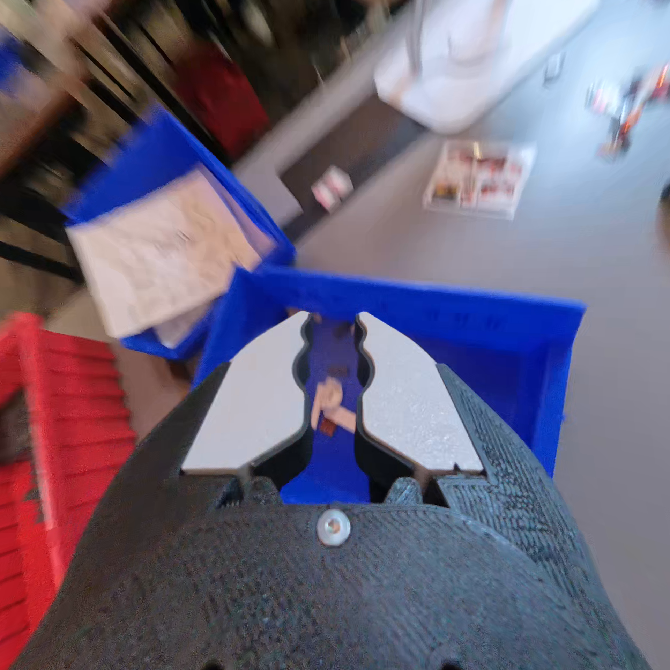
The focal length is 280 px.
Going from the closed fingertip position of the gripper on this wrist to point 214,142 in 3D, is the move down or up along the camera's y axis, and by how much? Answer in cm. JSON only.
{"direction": "up", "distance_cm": 108.0}

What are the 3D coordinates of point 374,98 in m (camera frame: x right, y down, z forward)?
(0.057, -0.335, 0.398)

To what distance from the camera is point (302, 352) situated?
0.099m

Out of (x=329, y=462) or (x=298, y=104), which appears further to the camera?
(x=298, y=104)

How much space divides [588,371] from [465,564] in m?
0.285

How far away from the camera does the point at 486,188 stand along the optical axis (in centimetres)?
31.4

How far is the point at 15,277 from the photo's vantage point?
212.8 cm

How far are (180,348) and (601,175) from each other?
489mm

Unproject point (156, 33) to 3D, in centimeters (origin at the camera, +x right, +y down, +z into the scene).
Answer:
(-132.3, -223.1, 207.9)

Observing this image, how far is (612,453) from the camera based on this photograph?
0.230 meters

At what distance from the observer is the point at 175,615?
40 mm

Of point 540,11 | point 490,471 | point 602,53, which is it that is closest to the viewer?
point 490,471

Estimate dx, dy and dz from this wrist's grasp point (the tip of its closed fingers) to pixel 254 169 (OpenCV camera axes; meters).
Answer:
(-0.128, -0.255, 0.304)

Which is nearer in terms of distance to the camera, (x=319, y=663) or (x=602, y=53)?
(x=319, y=663)

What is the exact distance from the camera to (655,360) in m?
0.233

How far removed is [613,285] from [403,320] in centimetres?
18.8

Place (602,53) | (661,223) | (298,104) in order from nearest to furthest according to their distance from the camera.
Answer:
1. (661,223)
2. (602,53)
3. (298,104)

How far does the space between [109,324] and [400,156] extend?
15.96 inches

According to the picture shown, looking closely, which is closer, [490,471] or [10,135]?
[490,471]

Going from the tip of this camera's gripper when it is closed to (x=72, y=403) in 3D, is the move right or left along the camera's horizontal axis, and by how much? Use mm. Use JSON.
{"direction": "left", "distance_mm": 307}

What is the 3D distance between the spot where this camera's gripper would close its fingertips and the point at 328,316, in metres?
0.193

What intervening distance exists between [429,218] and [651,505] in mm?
318

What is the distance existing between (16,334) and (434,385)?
0.495 m

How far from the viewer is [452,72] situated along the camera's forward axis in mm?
358

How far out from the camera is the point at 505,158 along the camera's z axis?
314 mm

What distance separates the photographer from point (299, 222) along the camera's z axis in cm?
39.3

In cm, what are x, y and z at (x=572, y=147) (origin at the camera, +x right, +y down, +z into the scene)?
(24.7, -19.6, 29.2)
